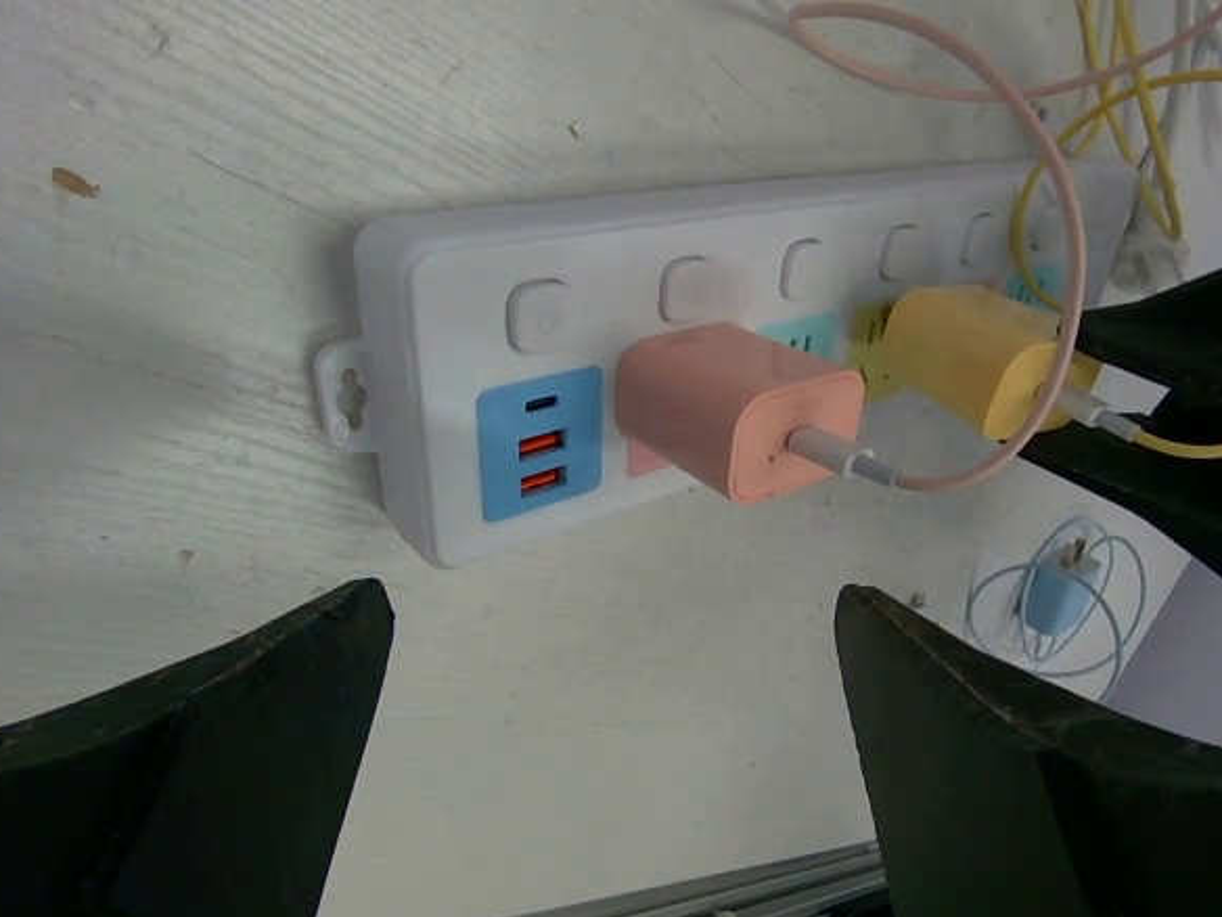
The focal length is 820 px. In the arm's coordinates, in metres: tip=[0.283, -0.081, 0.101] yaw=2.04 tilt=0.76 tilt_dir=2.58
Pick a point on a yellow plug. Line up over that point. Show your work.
Yellow plug: at (969, 346)
Going straight down, the gripper lands at: (461, 488)
Error right in the image ≈ 0.125 m
Error up in the image ≈ 0.019 m
Image right, in the arm's axes = (cos(yaw), sin(yaw)) = (cos(2.04), sin(2.04)) = (-0.452, 0.892)
Image up, in the arm's axes = (-sin(yaw), cos(yaw)) = (-0.892, -0.452)
Move = error right × image right + error up × image up = 0.125 × (-0.452, 0.892) + 0.019 × (-0.892, -0.452) = (-0.073, 0.103) m
New position = tip + move = (0.283, -0.081) + (-0.073, 0.103) = (0.210, 0.022) m
Length of the move = √((-0.073)² + 0.103²) = 0.126 m
Lined up before the move (within 0.02 m)? 0.126 ≥ 0.02, so no
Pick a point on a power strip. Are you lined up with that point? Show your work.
Power strip: at (503, 312)
Going straight down, the gripper lands at: (461, 488)
Error right in the image ≈ 0.014 m
Error up in the image ≈ 0.039 m
Image right, in the arm's axes = (cos(yaw), sin(yaw)) = (cos(2.04), sin(2.04)) = (-0.452, 0.892)
Image up, in the arm's axes = (-sin(yaw), cos(yaw)) = (-0.892, -0.452)
Move = error right × image right + error up × image up = 0.014 × (-0.452, 0.892) + 0.039 × (-0.892, -0.452) = (-0.041, -0.005) m
New position = tip + move = (0.283, -0.081) + (-0.041, -0.005) = (0.242, -0.086) m
Length of the move = √((-0.041)² + (-0.005)²) = 0.041 m
Lined up (within 0.02 m)? 0.041 ≥ 0.02, so no
